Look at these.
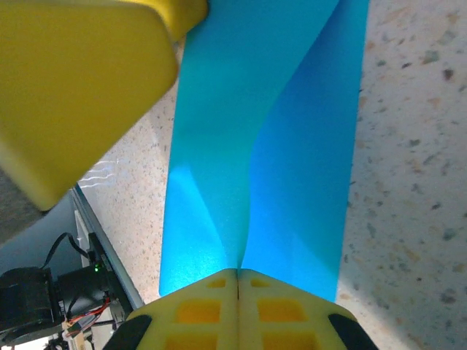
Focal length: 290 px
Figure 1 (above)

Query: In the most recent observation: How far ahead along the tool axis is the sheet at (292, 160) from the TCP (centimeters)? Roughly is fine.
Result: 3
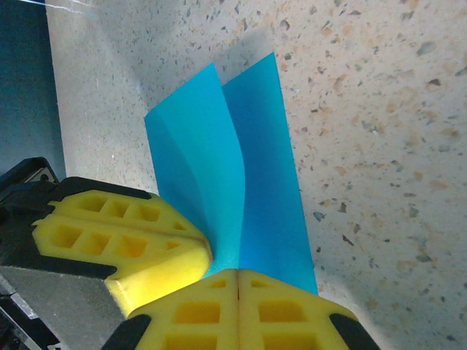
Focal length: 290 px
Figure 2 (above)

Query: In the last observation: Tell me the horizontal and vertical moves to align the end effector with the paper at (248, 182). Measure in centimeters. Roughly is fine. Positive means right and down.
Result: (0, -2)
